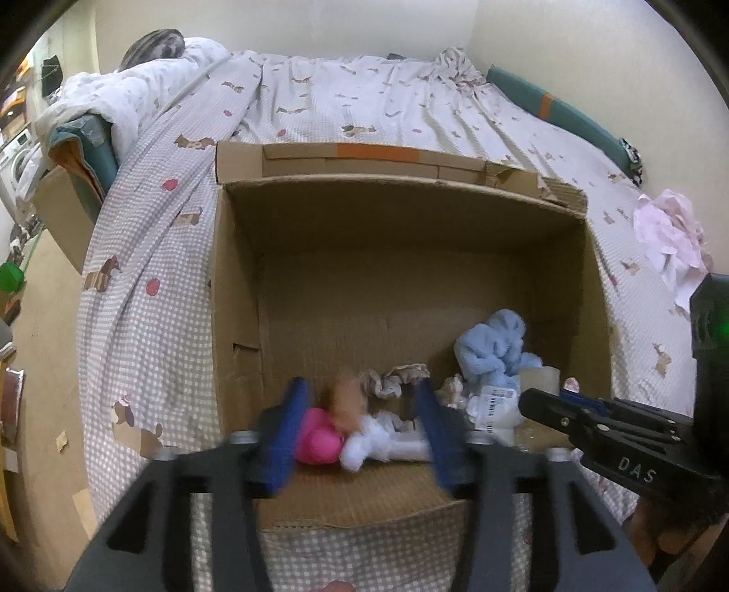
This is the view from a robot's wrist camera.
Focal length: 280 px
Input: Pixel column 329, row 311: less than 300 millimeters from camera? (yes/no)
Output: Yes.
Input: Pixel column 501, row 456: less than 100 millimeters from camera? (yes/no)
Output: Yes.
Input: Pixel column 146, row 296: less than 200 millimeters from camera? (yes/no)
Output: No.
Input: Pixel column 294, row 95: less than 1000 millimeters from camera? (yes/no)
Output: Yes.
Input: Pixel column 369, row 479: less than 240 millimeters from camera? (yes/no)
Output: Yes.
Input: Pixel column 295, row 526: less than 300 millimeters from camera? (yes/no)
Output: Yes.
